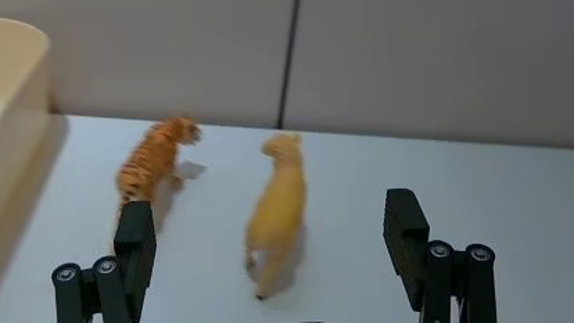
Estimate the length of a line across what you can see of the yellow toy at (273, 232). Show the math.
Physical size ≈ 10.3 cm
Edges: (261, 299), (293, 133)
Size in pixels = √((293 - 261)² + (299 - 133)²) = 169 px
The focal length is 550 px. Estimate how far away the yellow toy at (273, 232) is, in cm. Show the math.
Distance from the camera = focal length · physical size / size in pixels = 550 · 10.3 / 169 = 33.5 cm
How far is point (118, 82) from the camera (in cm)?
46.8
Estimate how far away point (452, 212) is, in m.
0.423
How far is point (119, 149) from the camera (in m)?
0.435
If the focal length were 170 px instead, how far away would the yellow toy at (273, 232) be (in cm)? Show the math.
Distance from the camera = focal length · physical size / size in pixels = 170 · 10.3 / 169 = 10.4 cm
